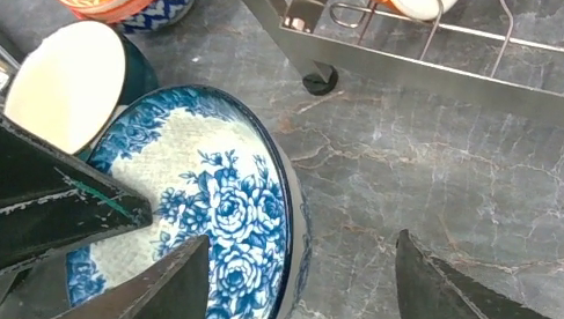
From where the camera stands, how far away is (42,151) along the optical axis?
0.201 metres

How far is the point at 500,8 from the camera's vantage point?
0.303m

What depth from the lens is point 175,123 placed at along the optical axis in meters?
0.214

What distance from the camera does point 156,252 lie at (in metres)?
0.236

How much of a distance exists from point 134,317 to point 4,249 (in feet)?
0.453

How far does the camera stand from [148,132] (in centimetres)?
21.8

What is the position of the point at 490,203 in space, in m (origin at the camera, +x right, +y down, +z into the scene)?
(0.113, 0.024, 0.264)

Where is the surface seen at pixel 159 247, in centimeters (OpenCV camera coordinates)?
(-5.8, 4.2, 23.7)

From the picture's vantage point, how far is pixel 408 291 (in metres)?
0.125

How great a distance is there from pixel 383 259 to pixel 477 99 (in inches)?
3.96

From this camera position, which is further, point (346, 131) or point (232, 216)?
point (346, 131)

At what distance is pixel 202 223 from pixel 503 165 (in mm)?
164

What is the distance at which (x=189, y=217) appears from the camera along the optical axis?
0.237 meters

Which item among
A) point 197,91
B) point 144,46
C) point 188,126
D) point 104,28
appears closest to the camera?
point 197,91

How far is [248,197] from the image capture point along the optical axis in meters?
0.223

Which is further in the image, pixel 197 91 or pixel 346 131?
pixel 346 131

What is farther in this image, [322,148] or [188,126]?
[322,148]

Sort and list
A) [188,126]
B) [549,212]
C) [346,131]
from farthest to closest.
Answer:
[346,131], [549,212], [188,126]

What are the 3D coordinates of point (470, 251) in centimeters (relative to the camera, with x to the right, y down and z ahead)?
(10.1, 4.9, 26.0)

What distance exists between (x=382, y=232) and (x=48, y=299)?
0.254 m

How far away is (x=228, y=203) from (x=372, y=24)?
17.8 centimetres

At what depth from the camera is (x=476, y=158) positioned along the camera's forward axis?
276 millimetres

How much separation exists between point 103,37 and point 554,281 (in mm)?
318
